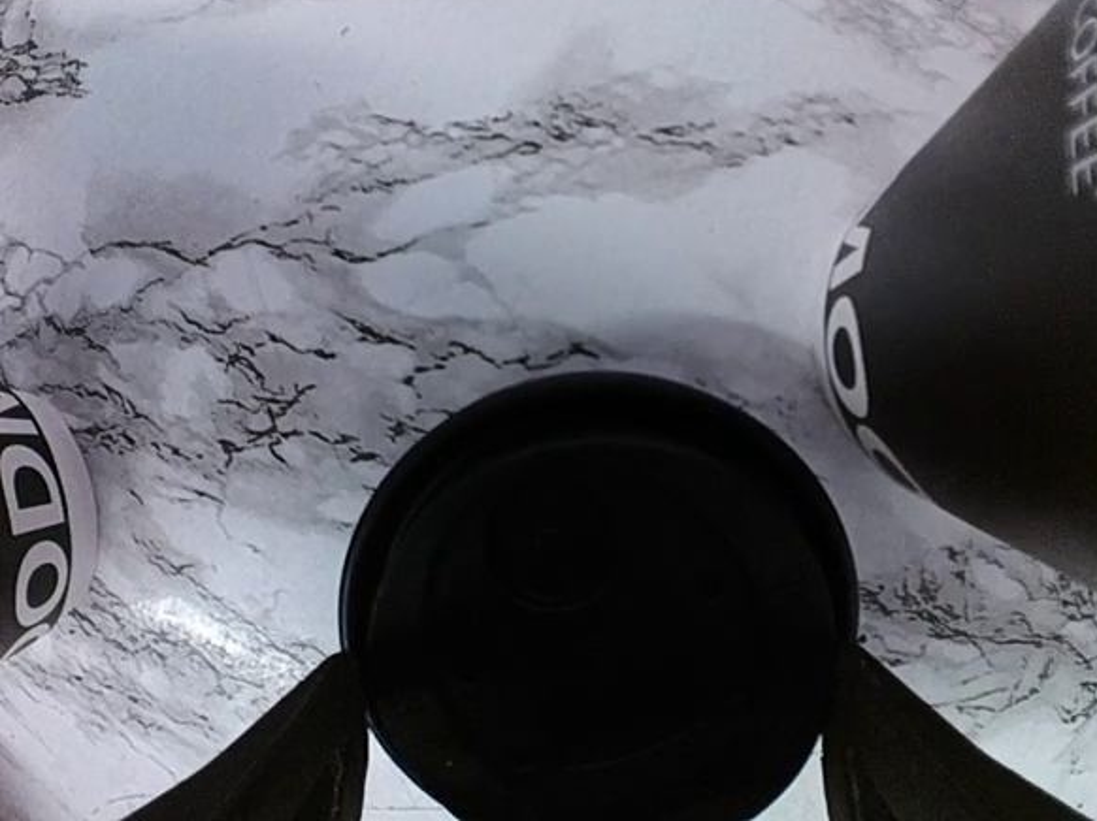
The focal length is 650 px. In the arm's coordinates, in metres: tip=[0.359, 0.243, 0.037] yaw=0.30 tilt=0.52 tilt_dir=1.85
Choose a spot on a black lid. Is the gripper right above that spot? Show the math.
Black lid: pixel (596, 612)
Going straight down, the gripper lands at: (595, 692)
Gap right in the image ≈ 0.001 m
Gap up in the image ≈ 0.016 m
Image right, in the arm's axes = (cos(yaw), sin(yaw)) = (cos(0.30), sin(0.30)) = (0.955, 0.296)
Image up, in the arm's axes = (-sin(yaw), cos(yaw)) = (-0.296, 0.955)
Move = gap right × image right + gap up × image up = 0.001 × (0.955, 0.296) + 0.016 × (-0.296, 0.955) = (-0.004, 0.016) m
Target = tip + move = (0.359, 0.243) + (-0.004, 0.016) = (0.355, 0.259) m
Length of the move = √((-0.004)² + 0.016²) = 0.016 m
Lined up (within 0.02 m)? 0.016 < 0.02, so yes
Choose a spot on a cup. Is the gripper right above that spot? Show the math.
Cup: pixel (48, 524)
Going straight down, the gripper lands at: (595, 692)
Gap right in the image ≈ -0.113 m
Gap up in the image ≈ 0.021 m
Image right, in the arm's axes = (cos(yaw), sin(yaw)) = (cos(0.30), sin(0.30)) = (0.955, 0.296)
Image up, in the arm's axes = (-sin(yaw), cos(yaw)) = (-0.296, 0.955)
Move = gap right × image right + gap up × image up = -0.113 × (0.955, 0.296) + 0.021 × (-0.296, 0.955) = (-0.114, -0.013) m
Target = tip + move = (0.359, 0.243) + (-0.114, -0.013) = (0.245, 0.230) m
Length of the move = √((-0.114)² + (-0.013)²) = 0.115 m
Lined up (within 0.02 m)? 0.115 ≥ 0.02, so no
